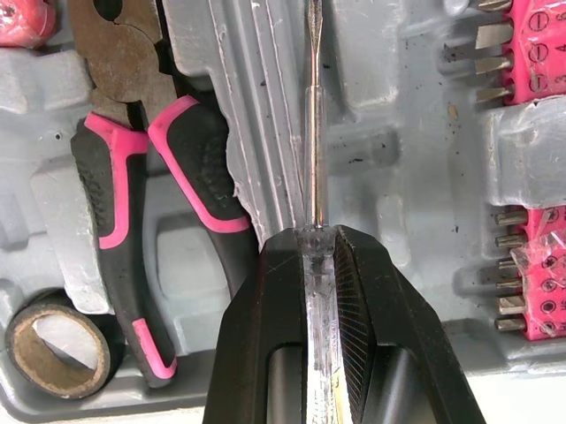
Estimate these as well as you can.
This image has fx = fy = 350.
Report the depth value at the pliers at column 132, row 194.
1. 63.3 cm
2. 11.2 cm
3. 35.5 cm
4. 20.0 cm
2
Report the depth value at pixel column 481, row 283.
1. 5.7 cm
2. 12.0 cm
2
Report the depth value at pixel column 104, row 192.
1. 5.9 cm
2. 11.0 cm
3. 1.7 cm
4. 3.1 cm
2
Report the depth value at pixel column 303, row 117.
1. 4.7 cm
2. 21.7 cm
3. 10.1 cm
3
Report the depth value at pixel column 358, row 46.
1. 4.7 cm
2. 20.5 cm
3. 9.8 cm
3
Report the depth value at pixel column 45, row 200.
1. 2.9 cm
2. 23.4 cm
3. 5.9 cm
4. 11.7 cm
4
